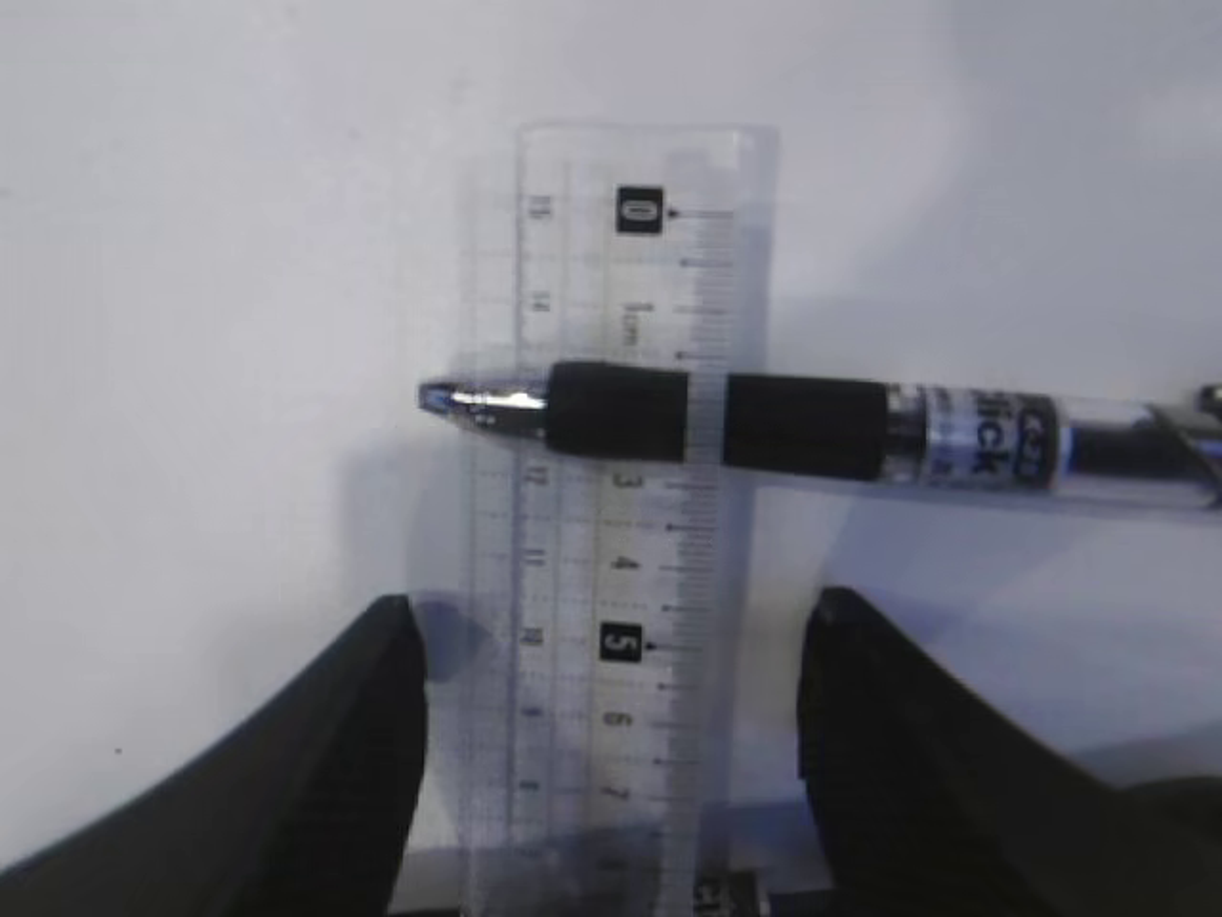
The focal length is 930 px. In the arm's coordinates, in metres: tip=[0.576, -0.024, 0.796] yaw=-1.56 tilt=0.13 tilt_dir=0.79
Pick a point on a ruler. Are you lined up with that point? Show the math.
Ruler: pixel (604, 256)
Spot straight below the gripper: (605, 619)
Error right in the image ≈ -0.001 m
Error up in the image ≈ 0.045 m
Image right, in the arm's axes = (cos(yaw), sin(yaw)) = (cos(-1.56), sin(-1.56)) = (0.011, -1.000)
Image up, in the arm's axes = (-sin(yaw), cos(yaw)) = (1.000, 0.011)
Move = error right × image right + error up × image up = -0.001 × (0.011, -1.000) + 0.045 × (1.000, 0.011) = (0.045, 0.001) m
Target = tip + move = (0.576, -0.024) + (0.045, 0.001) = (0.621, -0.023) m
Distance to move = √(0.045² + 0.001²) = 0.045 m
Lined up (within 0.02 m)? 0.045 ≥ 0.02, so no
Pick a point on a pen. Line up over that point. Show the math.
Pen: pixel (825, 428)
Spot straight below the gripper: (605, 619)
Error right in the image ≈ 0.025 m
Error up in the image ≈ 0.029 m
Image right, in the arm's axes = (cos(yaw), sin(yaw)) = (cos(-1.56), sin(-1.56)) = (0.011, -1.000)
Image up, in the arm's axes = (-sin(yaw), cos(yaw)) = (1.000, 0.011)
Move = error right × image right + error up × image up = 0.025 × (0.011, -1.000) + 0.029 × (1.000, 0.011) = (0.029, -0.025) m
Target = tip + move = (0.576, -0.024) + (0.029, -0.025) = (0.605, -0.049) m
Distance to move = √(0.029² + (-0.025)²) = 0.038 m
Already lined up (within 0.02 m)? 0.038 ≥ 0.02, so no
